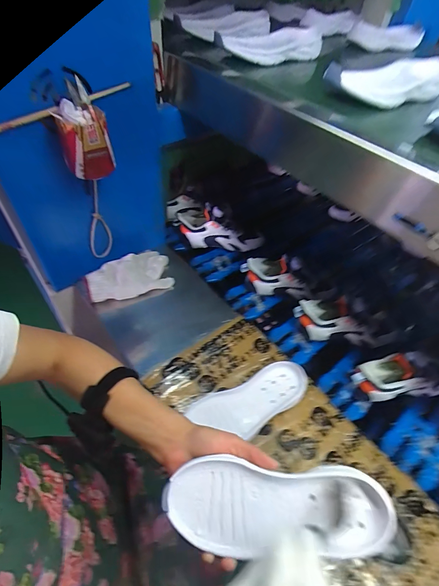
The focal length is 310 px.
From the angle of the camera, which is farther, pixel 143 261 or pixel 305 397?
pixel 143 261

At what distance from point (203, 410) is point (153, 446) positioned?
0.139 m

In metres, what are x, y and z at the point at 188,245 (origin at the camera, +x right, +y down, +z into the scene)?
(-0.086, -0.132, 0.851)

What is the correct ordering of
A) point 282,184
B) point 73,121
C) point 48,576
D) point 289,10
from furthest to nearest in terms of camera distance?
1. point 282,184
2. point 289,10
3. point 73,121
4. point 48,576

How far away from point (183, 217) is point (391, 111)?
49.2cm

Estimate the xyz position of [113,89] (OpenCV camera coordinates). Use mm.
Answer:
(-171, -326, 497)

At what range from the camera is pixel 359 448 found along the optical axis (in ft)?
1.611

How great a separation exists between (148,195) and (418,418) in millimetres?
731

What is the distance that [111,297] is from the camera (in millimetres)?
645

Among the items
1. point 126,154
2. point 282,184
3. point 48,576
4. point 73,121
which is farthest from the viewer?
point 282,184

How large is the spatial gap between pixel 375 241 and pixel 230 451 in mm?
769

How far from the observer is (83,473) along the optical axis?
473 mm

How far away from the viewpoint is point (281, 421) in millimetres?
516

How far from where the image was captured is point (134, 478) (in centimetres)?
50.4

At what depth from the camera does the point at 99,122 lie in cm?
45.4

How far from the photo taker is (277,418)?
0.517 metres

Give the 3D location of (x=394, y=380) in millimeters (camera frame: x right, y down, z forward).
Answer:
(306, 152, 540)

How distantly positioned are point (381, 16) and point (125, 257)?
0.916 meters

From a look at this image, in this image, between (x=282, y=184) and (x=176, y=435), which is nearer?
(x=176, y=435)

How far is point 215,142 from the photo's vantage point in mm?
734

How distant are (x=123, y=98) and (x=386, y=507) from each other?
2.142 ft

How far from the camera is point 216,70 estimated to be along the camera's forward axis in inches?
21.15

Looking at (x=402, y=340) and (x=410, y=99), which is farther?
(x=402, y=340)
